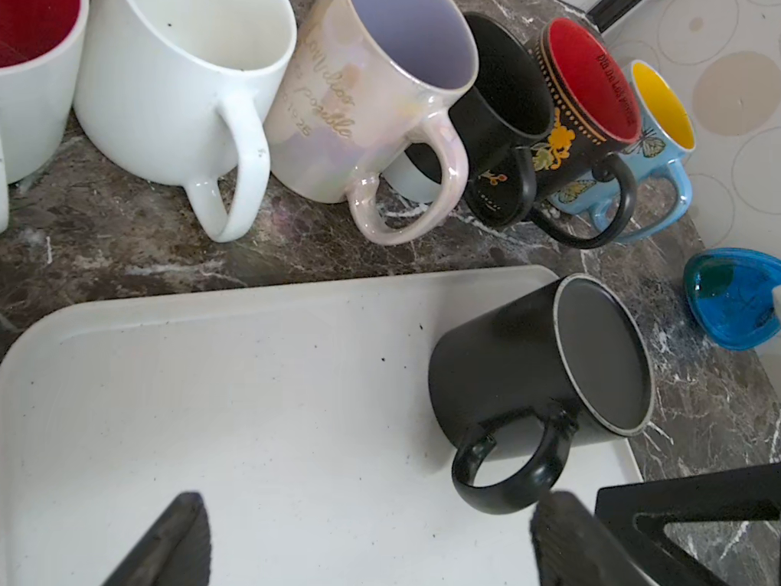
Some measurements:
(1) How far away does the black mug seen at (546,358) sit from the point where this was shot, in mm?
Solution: approximately 252 millimeters
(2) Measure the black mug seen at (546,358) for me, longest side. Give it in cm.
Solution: approximately 12.0 centimeters
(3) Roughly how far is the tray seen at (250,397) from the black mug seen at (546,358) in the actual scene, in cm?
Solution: approximately 14.5 centimeters
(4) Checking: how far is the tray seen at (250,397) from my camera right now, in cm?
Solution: approximately 25.0 centimeters
